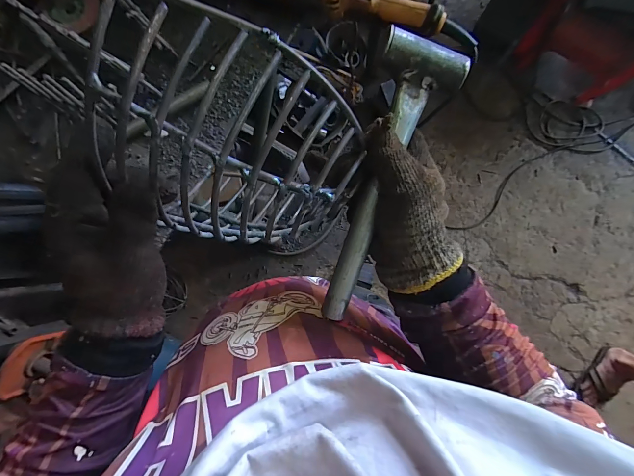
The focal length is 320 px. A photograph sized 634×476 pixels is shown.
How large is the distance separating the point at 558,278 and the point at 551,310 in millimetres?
125

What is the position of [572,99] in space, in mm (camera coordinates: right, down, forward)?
(971, -527, 1215)

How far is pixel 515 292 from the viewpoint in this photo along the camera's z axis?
1.214 metres

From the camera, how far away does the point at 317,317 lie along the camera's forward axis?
31.2 cm

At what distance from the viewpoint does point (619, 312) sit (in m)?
1.175

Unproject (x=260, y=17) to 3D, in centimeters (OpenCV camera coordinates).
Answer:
(-8.1, -31.2, 45.4)

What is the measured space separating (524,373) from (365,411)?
165 mm

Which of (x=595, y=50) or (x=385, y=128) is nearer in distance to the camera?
(x=385, y=128)

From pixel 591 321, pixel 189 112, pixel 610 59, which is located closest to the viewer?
pixel 189 112

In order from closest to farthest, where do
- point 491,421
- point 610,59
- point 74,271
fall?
point 491,421
point 74,271
point 610,59

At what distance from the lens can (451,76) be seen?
9.86 inches

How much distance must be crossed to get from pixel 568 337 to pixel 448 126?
3.039ft

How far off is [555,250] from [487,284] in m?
0.285

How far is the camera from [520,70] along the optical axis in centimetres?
121.4

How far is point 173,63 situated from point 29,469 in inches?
18.66

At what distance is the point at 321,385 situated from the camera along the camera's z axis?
21.2 cm

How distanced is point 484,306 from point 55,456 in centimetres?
36.5

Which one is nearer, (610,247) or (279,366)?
(279,366)

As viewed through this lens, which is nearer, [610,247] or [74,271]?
[74,271]

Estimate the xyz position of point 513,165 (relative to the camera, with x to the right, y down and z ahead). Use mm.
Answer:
(763, -281, 1243)

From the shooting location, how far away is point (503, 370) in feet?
0.914

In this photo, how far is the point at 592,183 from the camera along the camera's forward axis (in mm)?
1215

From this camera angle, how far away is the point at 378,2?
15.75 inches
